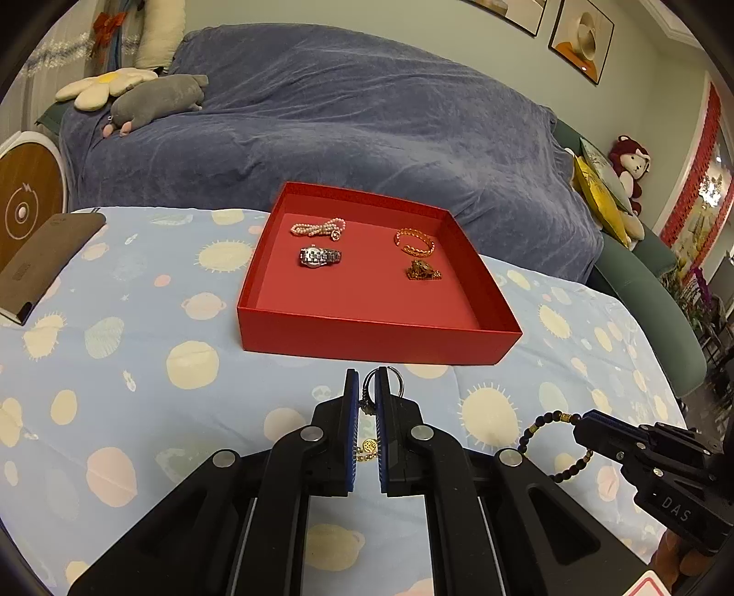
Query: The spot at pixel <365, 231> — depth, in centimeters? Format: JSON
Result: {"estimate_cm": 38.8}
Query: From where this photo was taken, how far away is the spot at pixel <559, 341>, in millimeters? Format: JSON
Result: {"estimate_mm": 329}
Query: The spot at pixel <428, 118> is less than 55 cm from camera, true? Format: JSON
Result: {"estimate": false}
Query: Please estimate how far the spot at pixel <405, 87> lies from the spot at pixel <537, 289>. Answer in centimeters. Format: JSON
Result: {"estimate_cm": 103.2}
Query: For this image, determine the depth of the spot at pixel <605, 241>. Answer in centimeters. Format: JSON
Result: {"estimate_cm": 96.8}
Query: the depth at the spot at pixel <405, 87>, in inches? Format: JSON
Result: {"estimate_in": 36.2}
